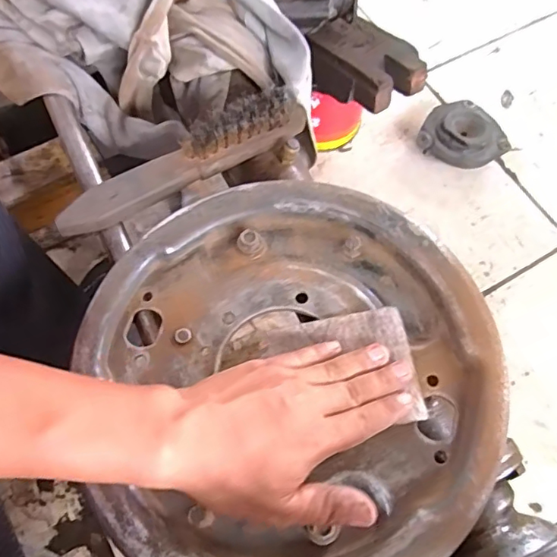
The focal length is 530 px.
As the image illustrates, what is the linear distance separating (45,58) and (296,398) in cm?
39.5

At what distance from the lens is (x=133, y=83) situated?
50.2 cm

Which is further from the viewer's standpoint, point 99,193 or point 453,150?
point 453,150

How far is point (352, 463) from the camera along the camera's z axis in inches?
13.91

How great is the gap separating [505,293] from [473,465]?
51.6 cm

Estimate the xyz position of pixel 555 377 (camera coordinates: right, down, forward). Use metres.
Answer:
(0.393, 0.141, 0.746)

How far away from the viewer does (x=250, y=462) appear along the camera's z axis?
294 millimetres

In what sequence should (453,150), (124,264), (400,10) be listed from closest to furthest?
(124,264) → (453,150) → (400,10)

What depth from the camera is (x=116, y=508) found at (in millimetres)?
338

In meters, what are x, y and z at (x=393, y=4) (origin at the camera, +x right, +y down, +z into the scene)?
(0.218, -0.518, 0.995)

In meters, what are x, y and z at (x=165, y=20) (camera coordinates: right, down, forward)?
(-0.099, -0.227, 0.462)

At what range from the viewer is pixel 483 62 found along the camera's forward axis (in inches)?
37.54

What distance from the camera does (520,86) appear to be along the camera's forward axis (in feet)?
3.035

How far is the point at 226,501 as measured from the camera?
0.971 feet

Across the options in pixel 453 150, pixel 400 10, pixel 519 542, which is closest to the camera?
pixel 519 542

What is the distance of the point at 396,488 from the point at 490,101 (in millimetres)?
780

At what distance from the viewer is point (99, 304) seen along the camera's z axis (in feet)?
1.302

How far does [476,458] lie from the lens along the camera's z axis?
336 millimetres

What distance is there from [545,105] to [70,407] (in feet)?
3.054

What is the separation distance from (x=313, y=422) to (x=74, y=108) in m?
0.375

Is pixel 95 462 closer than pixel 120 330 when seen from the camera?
Yes

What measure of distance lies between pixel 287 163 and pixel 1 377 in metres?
0.298

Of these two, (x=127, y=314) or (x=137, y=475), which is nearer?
(x=137, y=475)
